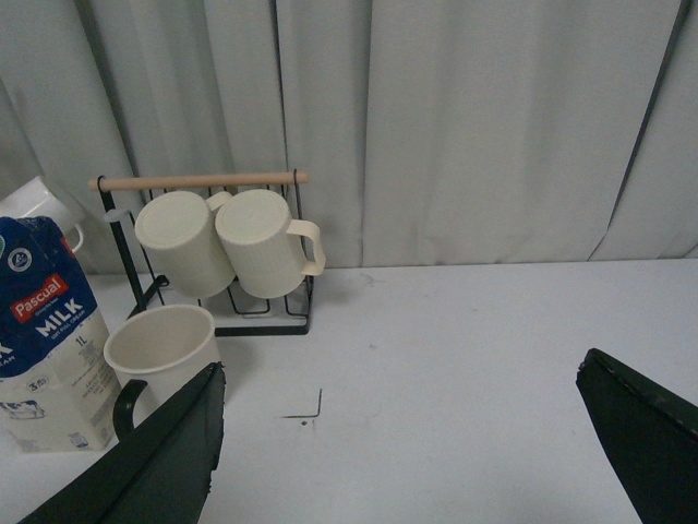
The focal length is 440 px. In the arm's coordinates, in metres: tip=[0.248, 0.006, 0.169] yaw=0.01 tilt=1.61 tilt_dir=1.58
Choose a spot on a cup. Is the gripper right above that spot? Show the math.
Cup: pixel (260, 235)
Spot straight below the gripper: below the image
Gap right in the image ≈ -0.099 m
Gap up in the image ≈ 0.309 m
Image right, in the arm's axes = (cos(yaw), sin(yaw)) = (cos(0.01), sin(0.01)) = (1.000, 0.010)
Image up, in the arm's axes = (-sin(yaw), cos(yaw)) = (-0.010, 1.000)
Move = gap right · image right + gap up · image up = -0.099 · (1.000, 0.010) + 0.309 · (-0.010, 1.000) = (-0.102, 0.308) m
Goal = tip + move = (0.248, 0.006) + (-0.102, 0.308) = (0.146, 0.314) m
Length of the move = √((-0.102)² + 0.308²) = 0.324 m
Lined up (within 0.02 m)? 0.324 ≥ 0.02, so no
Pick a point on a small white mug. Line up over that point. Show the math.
Small white mug: pixel (164, 344)
Spot straight below the gripper: below the image
Gap right in the image ≈ -0.204 m
Gap up in the image ≈ 0.273 m
Image right, in the arm's axes = (cos(yaw), sin(yaw)) = (cos(0.01), sin(0.01)) = (1.000, 0.010)
Image up, in the arm's axes = (-sin(yaw), cos(yaw)) = (-0.010, 1.000)
Move = gap right · image right + gap up · image up = -0.204 · (1.000, 0.010) + 0.273 · (-0.010, 1.000) = (-0.207, 0.271) m
Goal = tip + move = (0.248, 0.006) + (-0.207, 0.271) = (0.041, 0.277) m
Length of the move = √((-0.207)² + 0.271²) = 0.341 m
Lined up before the move (within 0.02 m)? 0.341 ≥ 0.02, so no
